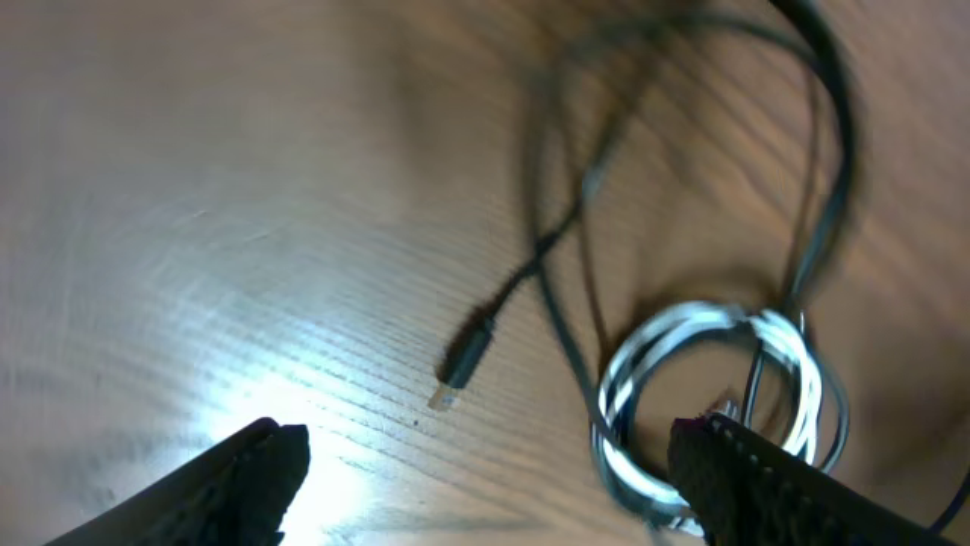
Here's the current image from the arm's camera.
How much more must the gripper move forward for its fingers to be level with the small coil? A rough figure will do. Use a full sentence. In the gripper's forward direction, the gap from the tips to the small coil measures 132 mm.
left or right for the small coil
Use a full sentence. From the hand's current position, the small coil is to the right.
